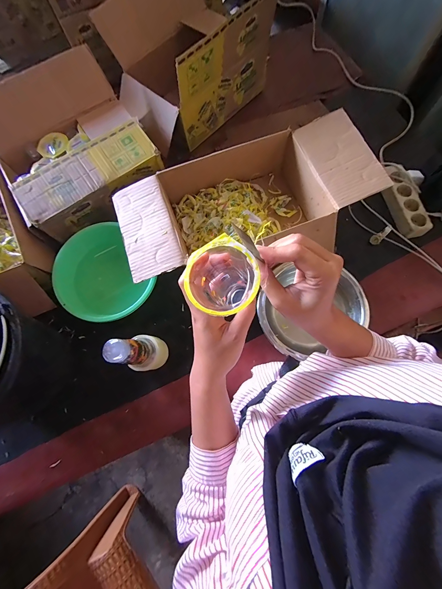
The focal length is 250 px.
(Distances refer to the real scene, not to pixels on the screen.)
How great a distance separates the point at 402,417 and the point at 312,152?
22.23 inches

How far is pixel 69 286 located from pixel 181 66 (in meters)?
0.535

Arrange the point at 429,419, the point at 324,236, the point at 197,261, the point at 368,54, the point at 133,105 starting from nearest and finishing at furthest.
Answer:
the point at 429,419 < the point at 197,261 < the point at 324,236 < the point at 133,105 < the point at 368,54

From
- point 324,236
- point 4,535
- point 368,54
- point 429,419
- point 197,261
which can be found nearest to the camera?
point 429,419

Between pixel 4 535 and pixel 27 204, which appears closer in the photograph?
pixel 27 204

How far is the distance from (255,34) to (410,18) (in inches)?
20.99

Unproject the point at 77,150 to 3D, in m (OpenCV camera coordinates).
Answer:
(-0.341, -0.343, 0.601)

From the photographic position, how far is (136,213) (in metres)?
0.564

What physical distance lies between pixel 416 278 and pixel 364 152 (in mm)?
320

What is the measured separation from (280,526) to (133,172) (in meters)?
0.672

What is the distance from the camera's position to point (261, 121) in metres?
0.768

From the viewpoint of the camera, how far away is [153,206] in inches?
21.99

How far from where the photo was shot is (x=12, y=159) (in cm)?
62.8

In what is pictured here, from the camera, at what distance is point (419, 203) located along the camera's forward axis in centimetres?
62.6

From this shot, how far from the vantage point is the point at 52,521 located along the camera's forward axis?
111.3 cm

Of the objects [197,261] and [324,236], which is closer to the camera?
[197,261]

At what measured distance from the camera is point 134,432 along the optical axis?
21.46 inches

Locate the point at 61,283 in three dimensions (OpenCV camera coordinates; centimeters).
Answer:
(-36.1, -2.5, 57.2)

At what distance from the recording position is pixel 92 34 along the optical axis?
2.420 feet

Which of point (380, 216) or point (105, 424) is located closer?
point (105, 424)

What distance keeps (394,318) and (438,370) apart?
1.250ft

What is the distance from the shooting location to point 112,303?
0.581 meters

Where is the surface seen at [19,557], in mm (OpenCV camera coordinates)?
(-811, 1059, 1020)
